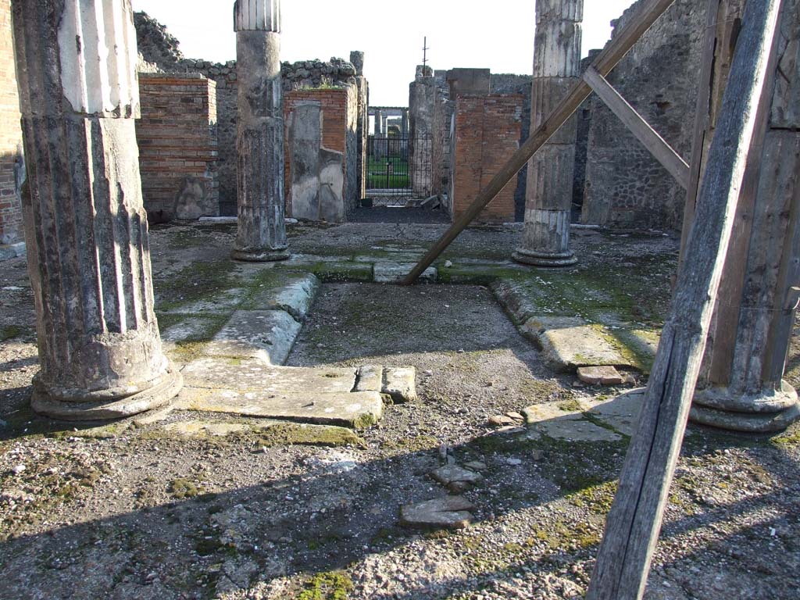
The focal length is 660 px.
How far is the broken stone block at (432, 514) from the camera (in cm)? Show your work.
Endpoints: (399, 516), (472, 516)
True span ~ 27.1 cm
Span in the image = 472 - 399 = 73 px
Depth = focal length * true span / span in the image = 660 * 27.1 / 73 = 245.0 cm
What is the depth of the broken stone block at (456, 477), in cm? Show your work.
Endpoints: (433, 470), (474, 483)
True span ~ 18.1 cm
Span in the image = sqrt((474 - 433)**2 + (483 - 470)**2) = 43 px
Depth = focal length * true span / span in the image = 660 * 18.1 / 43 = 277.8 cm
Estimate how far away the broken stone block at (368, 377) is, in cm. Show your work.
Endpoints: (356, 379), (382, 379)
True span ~ 15.3 cm
Span in the image = 382 - 356 = 26 px
Depth = focal length * true span / span in the image = 660 * 15.3 / 26 = 388.4 cm
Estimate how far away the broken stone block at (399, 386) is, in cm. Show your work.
Endpoints: (399, 366), (399, 402)
True span ~ 21.0 cm
Span in the image = 402 - 366 = 36 px
Depth = focal length * true span / span in the image = 660 * 21.0 / 36 = 385.0 cm
